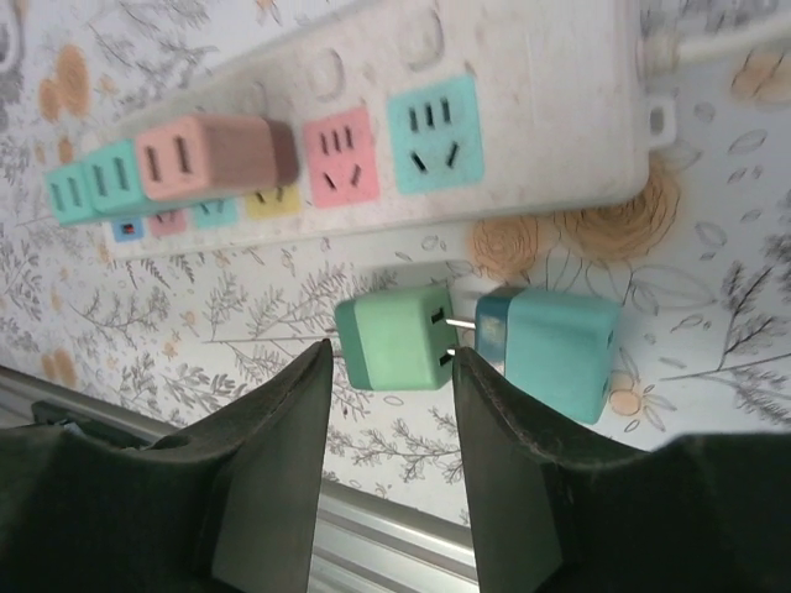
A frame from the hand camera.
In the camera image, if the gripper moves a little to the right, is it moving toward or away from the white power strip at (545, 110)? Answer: toward
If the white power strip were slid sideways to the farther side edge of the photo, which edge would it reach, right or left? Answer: left
